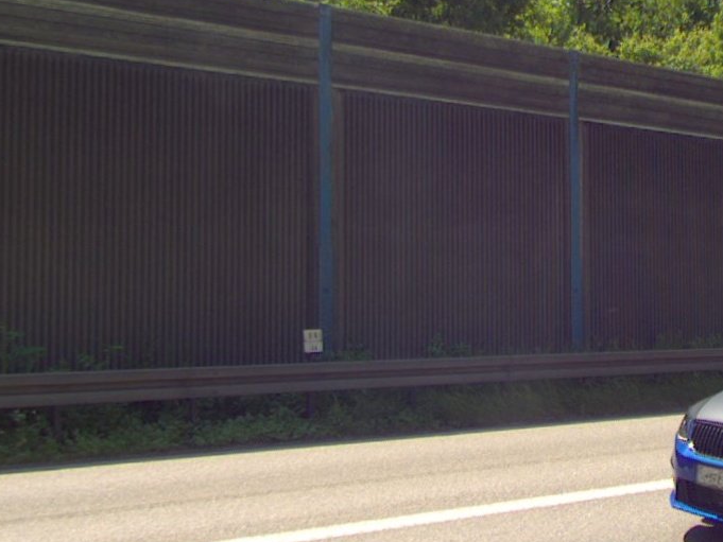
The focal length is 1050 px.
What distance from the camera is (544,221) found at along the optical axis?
49.0ft

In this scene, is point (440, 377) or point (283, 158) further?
point (283, 158)

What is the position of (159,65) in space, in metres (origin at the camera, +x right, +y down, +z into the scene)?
(-2.25, -2.27, 12.58)

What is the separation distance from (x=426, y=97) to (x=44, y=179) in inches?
195

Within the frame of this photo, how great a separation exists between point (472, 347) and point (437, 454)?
14.7 ft

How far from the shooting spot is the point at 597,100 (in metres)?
15.6

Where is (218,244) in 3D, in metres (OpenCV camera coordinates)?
(-1.63, -0.30, 12.75)

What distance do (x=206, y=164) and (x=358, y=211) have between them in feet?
6.62

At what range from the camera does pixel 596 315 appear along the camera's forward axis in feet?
50.2

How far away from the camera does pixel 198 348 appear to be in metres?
12.6

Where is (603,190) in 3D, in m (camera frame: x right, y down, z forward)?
(3.62, -1.17, 15.46)

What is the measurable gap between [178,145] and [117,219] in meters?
1.10

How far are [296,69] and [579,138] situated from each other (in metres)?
4.52

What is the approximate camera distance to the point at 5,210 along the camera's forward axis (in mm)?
11720

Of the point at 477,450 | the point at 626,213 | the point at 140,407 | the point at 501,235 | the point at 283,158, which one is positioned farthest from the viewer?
the point at 626,213

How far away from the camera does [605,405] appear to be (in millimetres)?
13032

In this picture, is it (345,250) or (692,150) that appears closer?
(345,250)

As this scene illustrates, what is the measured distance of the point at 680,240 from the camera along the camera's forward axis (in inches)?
637

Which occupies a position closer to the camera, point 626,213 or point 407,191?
point 407,191

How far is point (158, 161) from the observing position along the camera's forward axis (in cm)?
1245

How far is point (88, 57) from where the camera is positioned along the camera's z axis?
40.1 ft

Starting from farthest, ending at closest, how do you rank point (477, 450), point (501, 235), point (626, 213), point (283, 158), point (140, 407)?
point (626, 213) → point (501, 235) → point (283, 158) → point (140, 407) → point (477, 450)

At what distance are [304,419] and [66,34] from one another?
4.81 m
